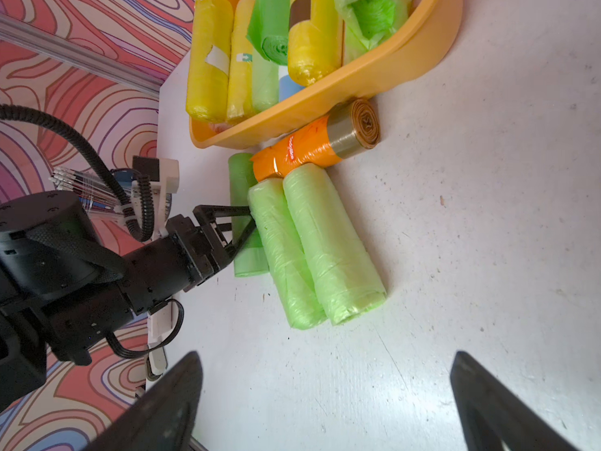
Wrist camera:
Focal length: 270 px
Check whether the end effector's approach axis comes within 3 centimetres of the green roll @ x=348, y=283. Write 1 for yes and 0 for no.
0
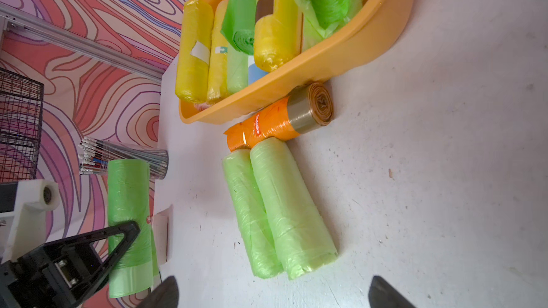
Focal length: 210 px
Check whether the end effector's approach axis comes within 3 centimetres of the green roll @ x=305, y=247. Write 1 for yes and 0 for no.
0
